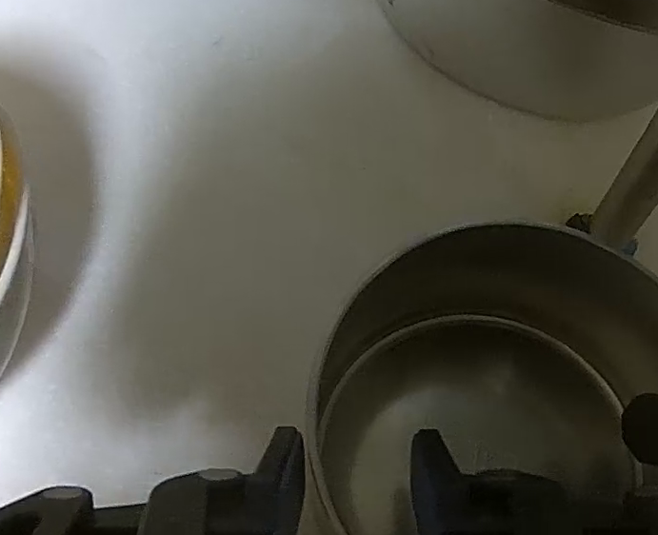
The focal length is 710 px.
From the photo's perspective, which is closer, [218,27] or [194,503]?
[194,503]

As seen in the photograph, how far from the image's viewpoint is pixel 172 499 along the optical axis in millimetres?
93

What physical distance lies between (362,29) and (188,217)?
11.9 centimetres

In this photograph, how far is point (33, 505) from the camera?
0.293 ft

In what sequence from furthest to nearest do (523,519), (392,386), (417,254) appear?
(392,386)
(417,254)
(523,519)

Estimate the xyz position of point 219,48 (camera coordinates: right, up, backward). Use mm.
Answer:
(-46, 90, -279)

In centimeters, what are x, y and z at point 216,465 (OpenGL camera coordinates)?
(-3.2, -5.6, -19.3)

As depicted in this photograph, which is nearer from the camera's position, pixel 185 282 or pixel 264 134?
pixel 185 282

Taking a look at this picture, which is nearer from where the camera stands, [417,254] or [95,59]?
[417,254]

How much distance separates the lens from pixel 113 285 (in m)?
0.219

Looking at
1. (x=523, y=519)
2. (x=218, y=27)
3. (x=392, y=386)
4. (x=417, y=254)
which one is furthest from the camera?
(x=218, y=27)

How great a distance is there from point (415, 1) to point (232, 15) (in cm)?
8.2

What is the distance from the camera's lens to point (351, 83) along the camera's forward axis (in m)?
0.275

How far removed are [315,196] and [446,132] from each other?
2.37 inches

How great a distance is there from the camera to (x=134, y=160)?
245 millimetres

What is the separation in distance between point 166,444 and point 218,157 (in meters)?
0.105

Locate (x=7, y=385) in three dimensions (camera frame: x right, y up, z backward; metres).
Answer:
(-0.099, -0.036, -0.198)

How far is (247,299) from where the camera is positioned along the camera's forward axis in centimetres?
22.1

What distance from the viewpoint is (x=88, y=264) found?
0.728ft

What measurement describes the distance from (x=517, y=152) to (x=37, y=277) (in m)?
0.182

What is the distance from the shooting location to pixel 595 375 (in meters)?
0.200

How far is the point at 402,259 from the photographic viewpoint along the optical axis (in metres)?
0.176

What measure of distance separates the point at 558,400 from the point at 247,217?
0.386ft
